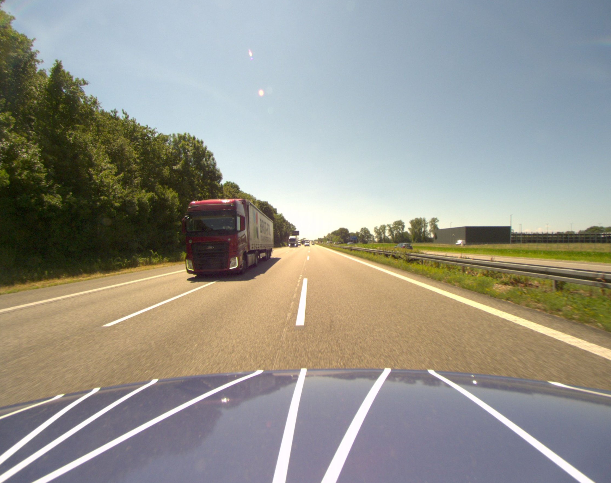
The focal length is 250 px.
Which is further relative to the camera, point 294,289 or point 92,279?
point 92,279

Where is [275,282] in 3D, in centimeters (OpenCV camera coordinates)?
(-128, 173, 1050)

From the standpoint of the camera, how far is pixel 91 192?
54.3 ft

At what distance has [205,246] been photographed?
11179 mm

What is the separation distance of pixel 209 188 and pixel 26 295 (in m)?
31.2

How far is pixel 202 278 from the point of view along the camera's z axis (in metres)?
12.1

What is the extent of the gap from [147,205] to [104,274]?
921cm

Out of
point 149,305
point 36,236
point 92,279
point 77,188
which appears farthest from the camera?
point 77,188

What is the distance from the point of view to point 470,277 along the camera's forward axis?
9.96 meters

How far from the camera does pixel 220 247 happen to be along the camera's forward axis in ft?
36.9

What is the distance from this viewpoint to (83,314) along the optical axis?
618 cm

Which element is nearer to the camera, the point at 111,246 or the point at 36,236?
the point at 36,236

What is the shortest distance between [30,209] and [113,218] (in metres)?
7.30

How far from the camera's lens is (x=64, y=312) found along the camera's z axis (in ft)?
21.2

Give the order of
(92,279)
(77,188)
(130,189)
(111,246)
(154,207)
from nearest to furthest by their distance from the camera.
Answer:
(92,279) < (77,188) < (111,246) < (130,189) < (154,207)

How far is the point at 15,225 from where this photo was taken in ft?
42.7

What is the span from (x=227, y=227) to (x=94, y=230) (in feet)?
47.4

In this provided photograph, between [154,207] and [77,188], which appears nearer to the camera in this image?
[77,188]

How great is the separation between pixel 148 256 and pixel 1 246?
375 inches

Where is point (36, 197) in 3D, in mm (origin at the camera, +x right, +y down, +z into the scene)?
(-14230, -2294, 13032)

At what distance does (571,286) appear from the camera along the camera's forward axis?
5952 mm

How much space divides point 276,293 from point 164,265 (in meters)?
15.3

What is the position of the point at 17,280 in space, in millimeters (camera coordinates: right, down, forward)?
(-12849, 1743, 10924)
